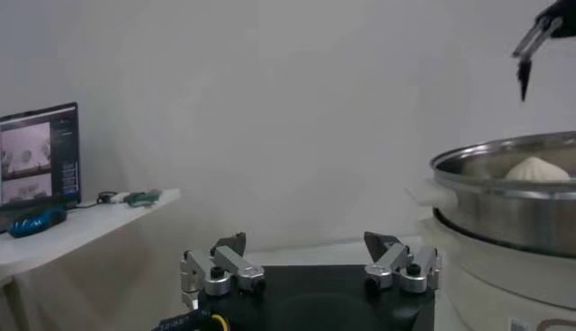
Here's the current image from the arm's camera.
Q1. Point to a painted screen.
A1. I can't spot any painted screen.

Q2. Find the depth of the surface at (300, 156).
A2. The camera is 71.7 centimeters from the surface at (300, 156).

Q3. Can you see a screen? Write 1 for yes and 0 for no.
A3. 1

